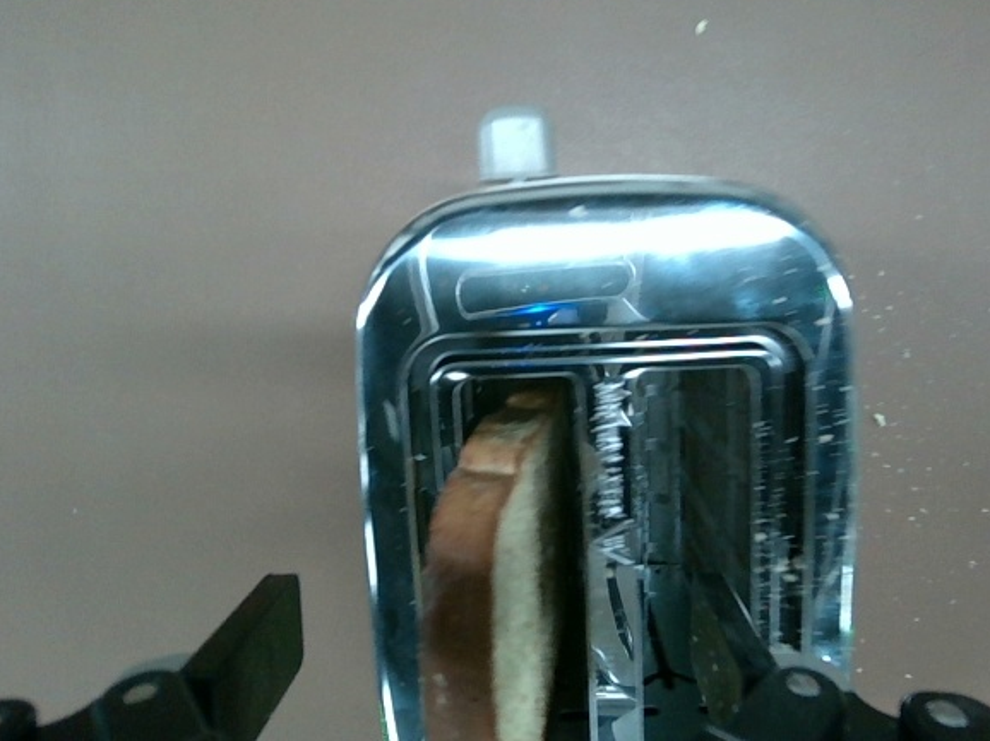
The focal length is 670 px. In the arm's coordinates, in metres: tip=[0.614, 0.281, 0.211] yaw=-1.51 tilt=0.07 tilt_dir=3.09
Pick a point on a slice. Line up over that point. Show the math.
Slice: at (490, 620)
Where the gripper would land: (498, 588)
Offset right in the image ≈ -0.001 m
Offset up in the image ≈ -0.006 m
Image right, in the arm's axes = (cos(yaw), sin(yaw)) = (cos(-1.51), sin(-1.51)) = (0.061, -0.998)
Image up, in the arm's axes = (-sin(yaw), cos(yaw)) = (0.998, 0.061)
Move = offset right × image right + offset up × image up = -0.001 × (0.061, -0.998) + (-0.006) × (0.998, 0.061) = (-0.006, 0.001) m
New position = tip + move = (0.614, 0.281) + (-0.006, 0.001) = (0.608, 0.282) m
Length of the move = √((-0.006)² + 0.001²) = 0.006 m
Lined up before the move (within 0.02 m)? 0.006 < 0.02, so yes
